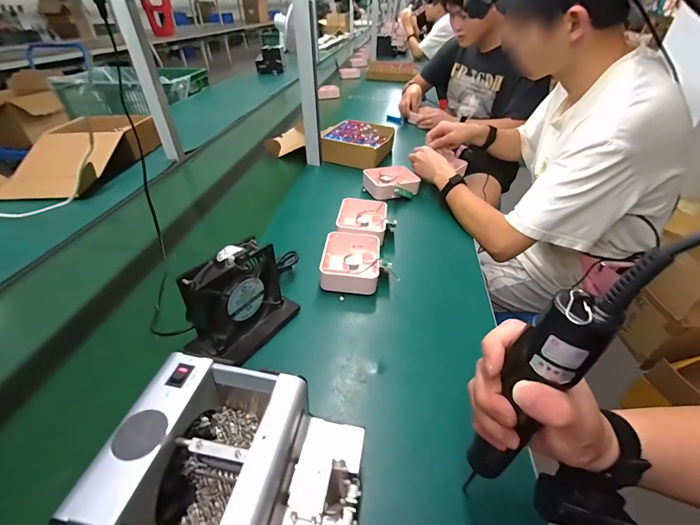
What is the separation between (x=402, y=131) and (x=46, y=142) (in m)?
1.161

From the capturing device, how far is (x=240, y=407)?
1.050 ft

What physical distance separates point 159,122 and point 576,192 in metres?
1.045

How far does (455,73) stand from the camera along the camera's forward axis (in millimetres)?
1358

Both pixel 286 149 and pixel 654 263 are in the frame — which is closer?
pixel 654 263

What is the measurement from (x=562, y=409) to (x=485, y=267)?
732 millimetres

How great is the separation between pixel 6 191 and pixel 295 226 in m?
0.742

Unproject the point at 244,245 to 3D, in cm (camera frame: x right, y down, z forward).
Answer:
(-14.2, -2.3, 44.2)

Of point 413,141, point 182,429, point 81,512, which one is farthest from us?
point 413,141

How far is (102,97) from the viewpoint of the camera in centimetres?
165.3

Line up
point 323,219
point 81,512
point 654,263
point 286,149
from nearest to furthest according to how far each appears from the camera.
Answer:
point 654,263 → point 81,512 → point 323,219 → point 286,149

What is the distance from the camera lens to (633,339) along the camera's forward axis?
4.164 feet

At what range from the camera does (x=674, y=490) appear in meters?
0.280

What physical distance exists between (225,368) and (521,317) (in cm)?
80.6

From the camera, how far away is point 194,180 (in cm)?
103.6

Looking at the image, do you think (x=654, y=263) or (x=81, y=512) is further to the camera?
(x=81, y=512)

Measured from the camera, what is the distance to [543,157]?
0.754m

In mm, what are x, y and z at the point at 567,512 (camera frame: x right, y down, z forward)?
(175, 201, 264)

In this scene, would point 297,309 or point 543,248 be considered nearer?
point 297,309

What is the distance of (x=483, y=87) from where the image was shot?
1.274 meters

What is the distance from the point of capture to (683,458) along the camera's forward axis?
28.2 cm

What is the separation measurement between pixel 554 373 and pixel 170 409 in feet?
0.887

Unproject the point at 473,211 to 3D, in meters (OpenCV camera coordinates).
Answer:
(0.264, -0.110, 0.704)
